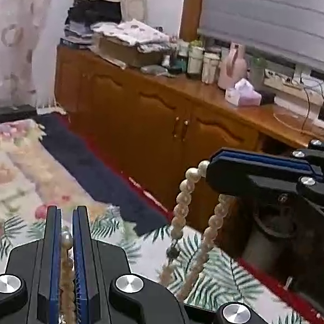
Estimate the camera's range to pixel 238,107. Roughly 5.0 ft
Which sits further from the lens, the wooden cabinet at 157,131 or pixel 301,122? The wooden cabinet at 157,131
I need the actual distance from pixel 88,35 to the wooden cabinet at 157,131, not the on-screen one. Roughly 2.7 ft
distance camera pixel 143,249 Roughly 1.7 ft
Distance of pixel 274,128 from the lens? Roughly 4.5 ft
Give the depth of pixel 160,43 relative to the camera. Roughly 6.0 ft
Can you estimate how far pixel 160,43 is from pixel 301,122? Roughly 2.8 ft
